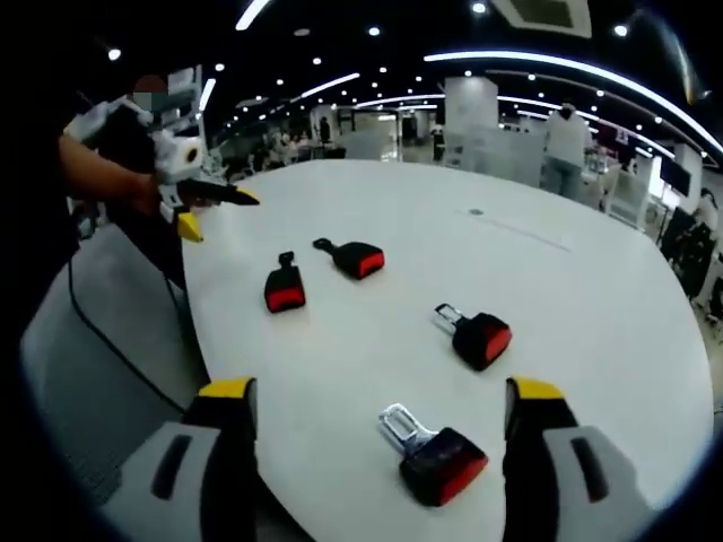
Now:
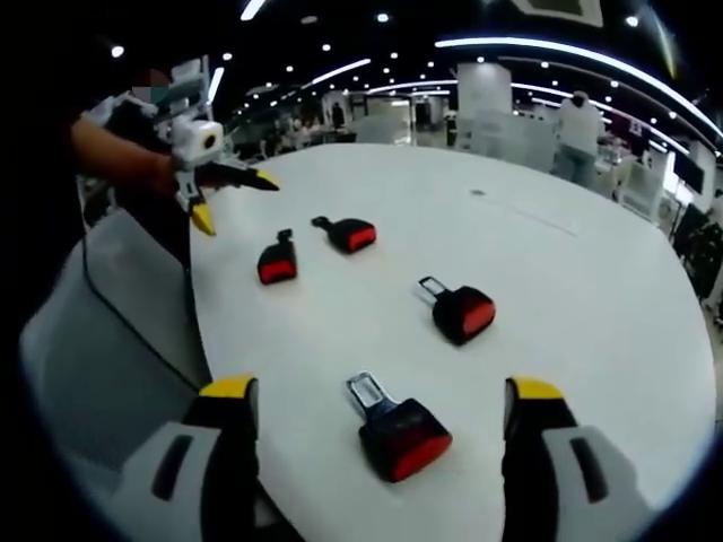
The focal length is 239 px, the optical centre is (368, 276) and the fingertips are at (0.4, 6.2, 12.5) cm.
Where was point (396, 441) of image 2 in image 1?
[441, 471]
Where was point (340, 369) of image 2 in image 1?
[365, 401]
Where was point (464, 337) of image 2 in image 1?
[486, 363]
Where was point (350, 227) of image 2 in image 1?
[357, 251]
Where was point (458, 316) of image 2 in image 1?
[479, 344]
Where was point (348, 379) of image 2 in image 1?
[380, 414]
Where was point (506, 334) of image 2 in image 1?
[520, 356]
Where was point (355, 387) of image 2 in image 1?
[388, 422]
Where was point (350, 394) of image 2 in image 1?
[384, 429]
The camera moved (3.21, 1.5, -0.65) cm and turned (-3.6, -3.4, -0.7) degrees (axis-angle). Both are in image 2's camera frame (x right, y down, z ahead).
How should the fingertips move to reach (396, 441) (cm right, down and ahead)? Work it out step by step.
Same point in image 1: (441, 471)
Lens distortion: too large to triangulate
Estimated depth ≈ 11.5 cm
Right of the camera ≈ 1.6 cm
Down from the camera ≈ 9.7 cm
From the fingertips = (right, down, depth) - fingertips = (1.6, 9.7, 11.5) - (0.4, 6.2, 12.5) = (1.2, 3.5, -1.0) cm
Would closing now pinch that exact spot? no
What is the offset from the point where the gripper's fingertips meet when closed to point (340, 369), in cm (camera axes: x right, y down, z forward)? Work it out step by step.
Same point in image 1: (365, 401)
Lens distortion: small
Without the rotation = (365, 401) rotated by (3.6, 3.4, 0.7) degrees = (378, 383)
Disparity in x = 378 - 340 = 38 px
Pixels from centre = 378 - 368 = 10 px
Depth = (focal length · move right - pixels from centre · move ahead) / disparity = (239 · 3.21 - 10 · (-0.65)) / 38 = (767.19 - (-6.5)) / 38 = 773.69 / 38 = 20.4 cm
Right of the camera ≈ -2.6 cm
Down from the camera ≈ 8.5 cm
From the fingertips = (right, down, depth) - fingertips = (-2.6, 8.5, 20.4) - (0.4, 6.2, 12.5) = (-3.0, 2.3, 7.9) cm
Would closing now pinch that exact spot? no
